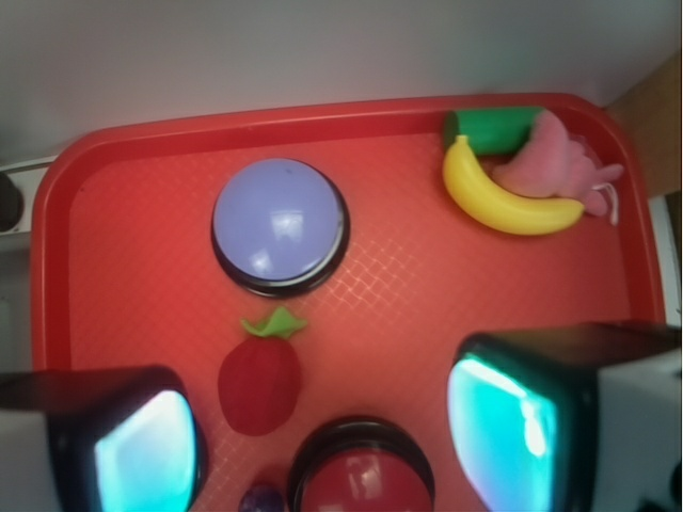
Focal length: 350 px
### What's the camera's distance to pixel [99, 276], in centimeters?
The camera is 22.0 centimeters from pixel [99, 276].

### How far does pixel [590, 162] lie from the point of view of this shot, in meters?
Close to 0.198 meters.

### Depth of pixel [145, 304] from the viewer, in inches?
It's 8.6 inches away.

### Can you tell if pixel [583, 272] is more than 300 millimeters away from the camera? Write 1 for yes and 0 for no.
0

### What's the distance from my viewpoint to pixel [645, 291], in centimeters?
The camera is 21.3 centimeters from pixel [645, 291].

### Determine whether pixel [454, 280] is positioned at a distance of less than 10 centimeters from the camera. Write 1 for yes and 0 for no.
0

